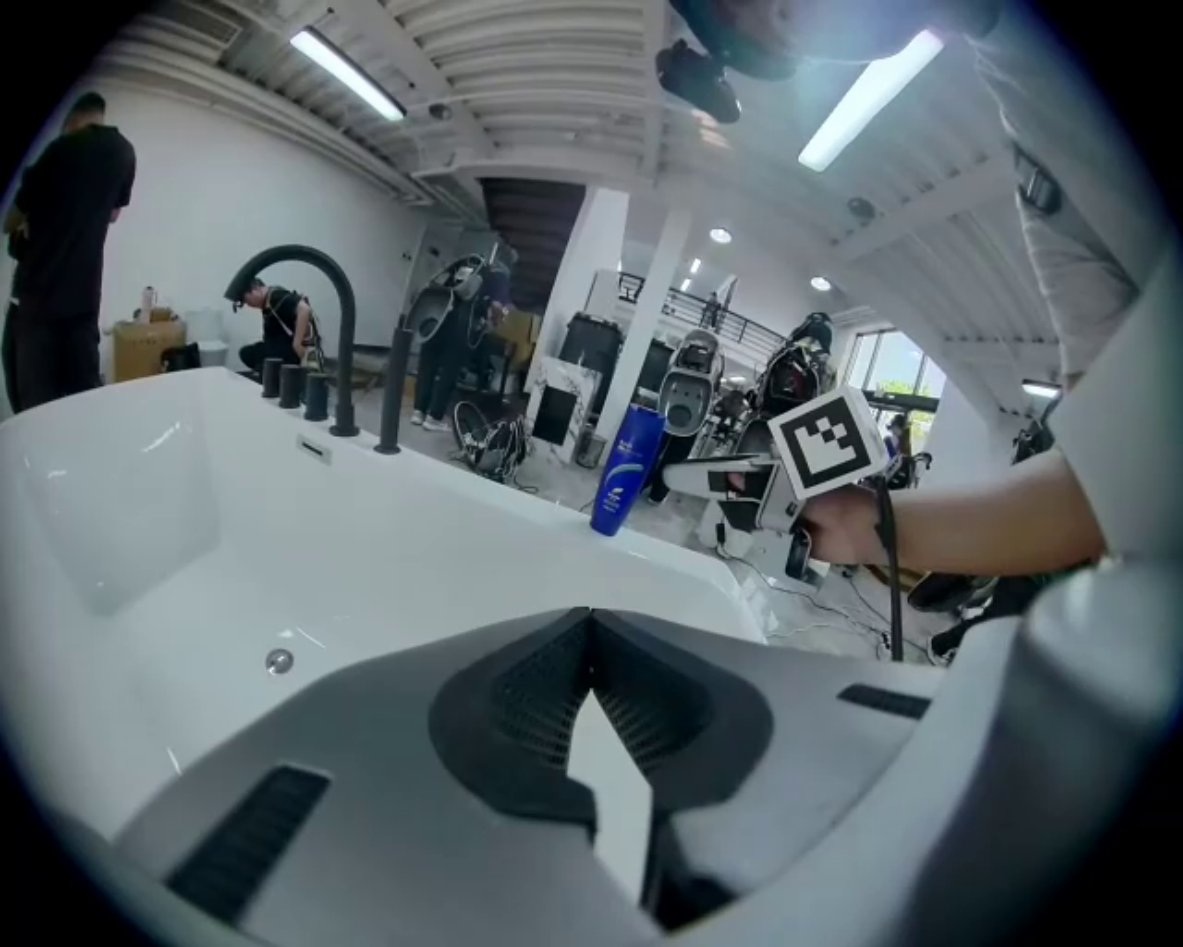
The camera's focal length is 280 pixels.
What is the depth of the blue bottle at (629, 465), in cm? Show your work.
Actual span ≈ 18.1 cm
Endpoints: (605, 533), (649, 409)
Span in pixels = √((649 − 605)² + (533 − 409)²) = 132 px
Depth = focal length × actual span ÷ span in pixels = 280 × 18.1 ÷ 132 = 38.4 cm
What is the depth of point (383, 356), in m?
3.37
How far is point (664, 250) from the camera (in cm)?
208.7
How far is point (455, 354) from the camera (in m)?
1.97
